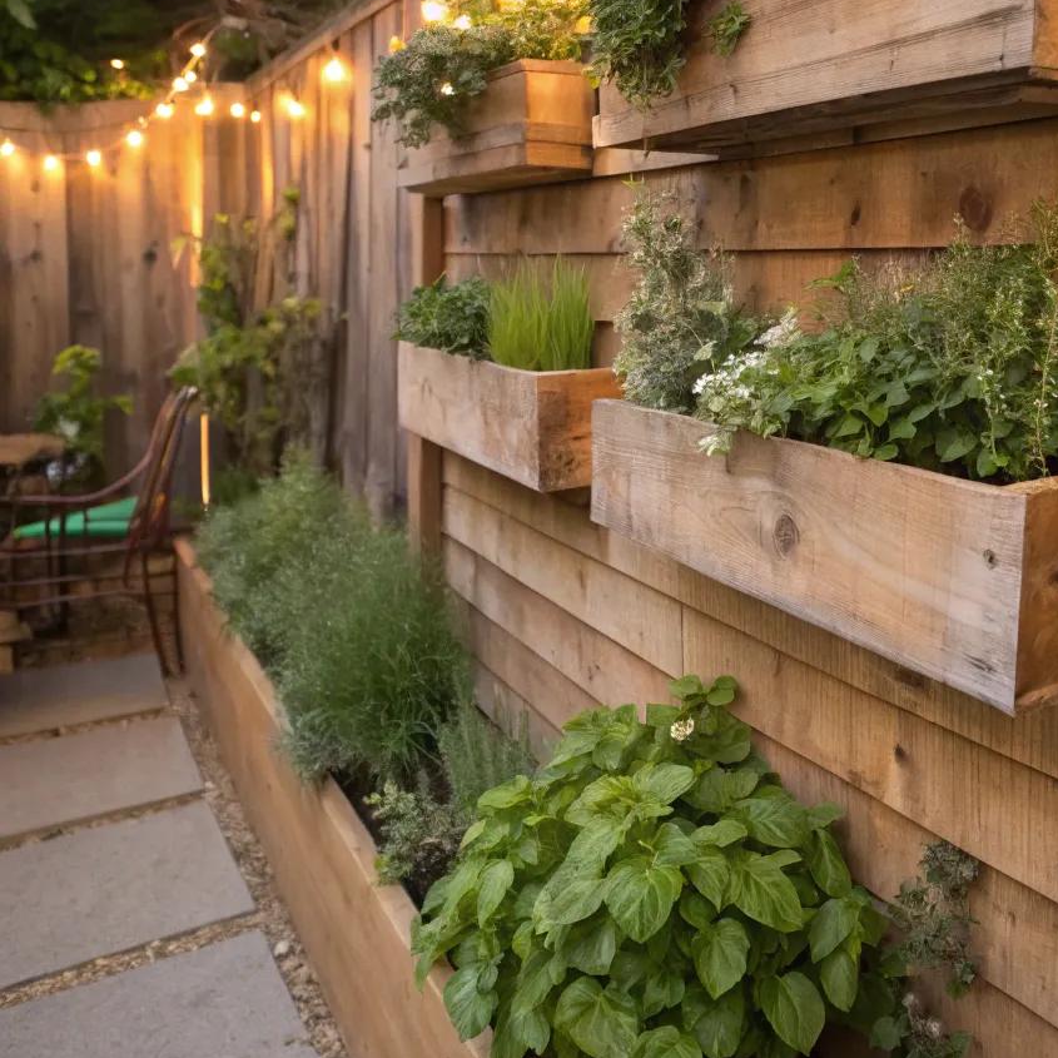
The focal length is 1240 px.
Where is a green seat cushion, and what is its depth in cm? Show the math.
Pixel: (85, 525)
Endpoints: (14, 536), (132, 515)
Apparent size = √((132 − 14)² + (536 − 515)²) = 120 px
Actual size ≈ 42.0 cm
Depth = focal length × actual size ÷ apparent size = 1240 × 42.0 ÷ 120 = 434.0 cm
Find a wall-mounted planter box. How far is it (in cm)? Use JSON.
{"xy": [925, 19], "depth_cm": 126.1}
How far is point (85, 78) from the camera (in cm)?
517.5
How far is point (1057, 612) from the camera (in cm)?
121.0
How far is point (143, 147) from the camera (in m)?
5.074
